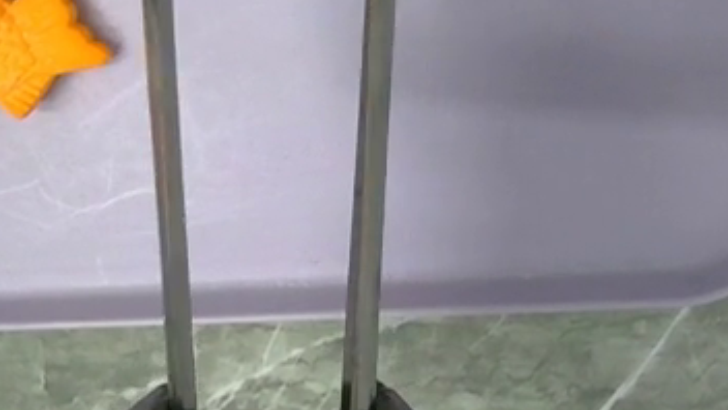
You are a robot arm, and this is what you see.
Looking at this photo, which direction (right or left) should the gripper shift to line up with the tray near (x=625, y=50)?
right

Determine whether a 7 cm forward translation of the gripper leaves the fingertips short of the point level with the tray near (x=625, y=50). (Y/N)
Y

